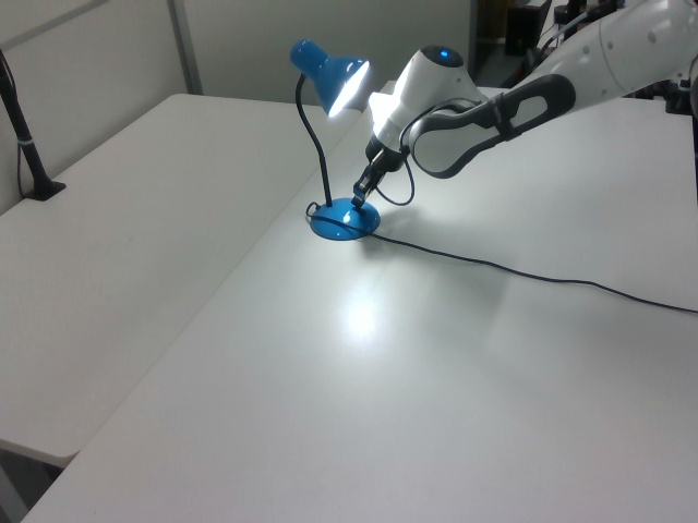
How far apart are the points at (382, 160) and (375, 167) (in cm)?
2.0
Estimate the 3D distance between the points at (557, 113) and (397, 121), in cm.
28.2
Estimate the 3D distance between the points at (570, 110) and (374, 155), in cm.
36.6
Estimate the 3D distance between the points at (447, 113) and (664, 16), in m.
0.315
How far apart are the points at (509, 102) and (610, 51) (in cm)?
14.2
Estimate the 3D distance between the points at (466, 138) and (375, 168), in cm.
24.7
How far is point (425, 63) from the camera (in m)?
1.033
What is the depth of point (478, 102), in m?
1.057
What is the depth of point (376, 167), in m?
1.188
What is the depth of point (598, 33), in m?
0.891
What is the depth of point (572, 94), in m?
0.905
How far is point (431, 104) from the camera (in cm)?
107.0
